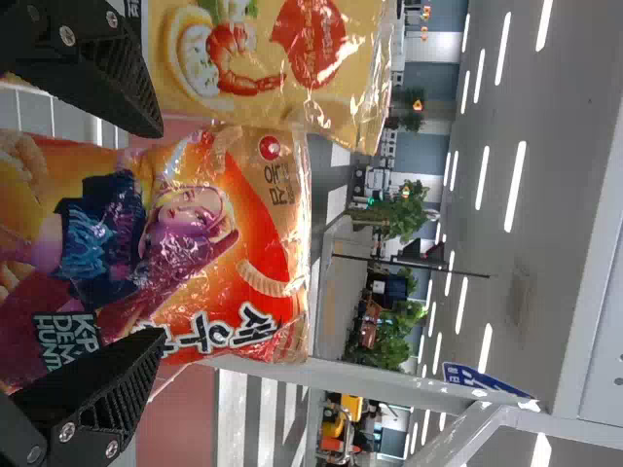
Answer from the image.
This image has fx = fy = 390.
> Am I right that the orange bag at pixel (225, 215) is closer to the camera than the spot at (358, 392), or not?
Yes
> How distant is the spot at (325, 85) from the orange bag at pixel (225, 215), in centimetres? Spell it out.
Nine centimetres
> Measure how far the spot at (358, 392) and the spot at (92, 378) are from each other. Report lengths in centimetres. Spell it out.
Twenty centimetres
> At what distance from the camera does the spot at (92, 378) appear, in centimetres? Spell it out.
Eleven centimetres
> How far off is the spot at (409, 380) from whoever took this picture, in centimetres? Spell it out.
Twenty-seven centimetres
